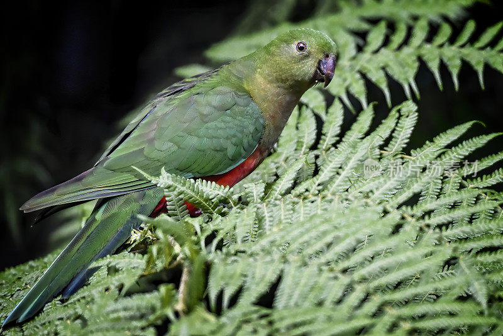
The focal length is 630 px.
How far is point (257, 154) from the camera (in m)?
0.611
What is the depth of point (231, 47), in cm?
76.8
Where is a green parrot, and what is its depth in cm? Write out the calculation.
Pixel: (182, 146)
Endpoints: (5, 320), (325, 36)
Apparent size = sqrt((325 - 5)^2 + (320 - 36)^2) = 428 px
True size ≈ 40.0 cm
Distance = focal length * true size / apparent size = 630 * 40.0 / 428 = 58.9 cm
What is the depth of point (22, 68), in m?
0.839
